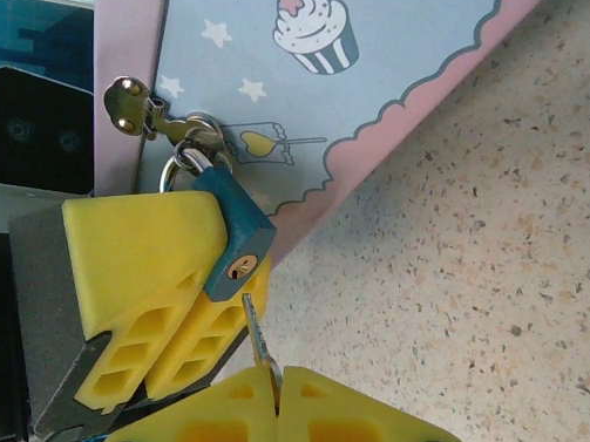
Prompt: Where along the depth axis is the surface at (x=309, y=170), counting from the camera? Report lengths in centimetres.
Response: I'd say 11.8 cm.

Prompt: Tell me how far into the scene the surface at (x=270, y=197) sits, measured from the camera. Report lengths in centimetres.
Response: It's 12.8 cm away.

Prompt: Which one is closer to the lens, the surface at (x=316, y=432) or the surface at (x=339, y=88), in this image?
Response: The surface at (x=316, y=432) is in front.

Prompt: Depth estimate for the surface at (x=140, y=181), please. Report lengths in centimetres.
Response: 14.1 cm, roughly.

Prompt: How far is the surface at (x=540, y=387) located from the surface at (x=270, y=197)? Report lengths in centimetres.
Response: Roughly 9.6 cm.

Prompt: Can you measure the surface at (x=34, y=97) to the surface at (x=309, y=170)? Report lengths in centimetres.
Response: Somewhere around 11.2 cm.

Prompt: Compute the norm of the vector from the surface at (x=339, y=88) to the surface at (x=316, y=432). Report lengths in centimetres.
Response: My estimate is 7.0 cm.

Prompt: From this vantage point, how far off is the surface at (x=540, y=387)? Report lengths in centimetres.
Response: 13.7 cm or so.

